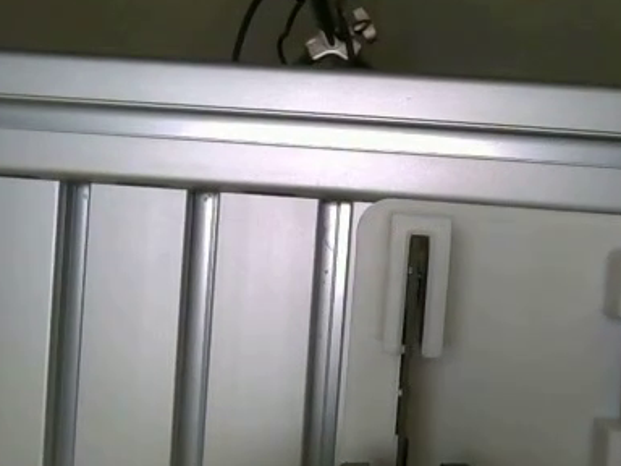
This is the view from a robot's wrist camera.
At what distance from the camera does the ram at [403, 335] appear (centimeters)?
About 15.9 cm.

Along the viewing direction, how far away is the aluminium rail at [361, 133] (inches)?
About 7.4 in.

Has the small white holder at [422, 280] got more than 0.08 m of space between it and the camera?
Yes.

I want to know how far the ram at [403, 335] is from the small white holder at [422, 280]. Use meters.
About 0.015 m.

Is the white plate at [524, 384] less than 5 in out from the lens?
No.

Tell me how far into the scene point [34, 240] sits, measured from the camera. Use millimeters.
About 199 mm.

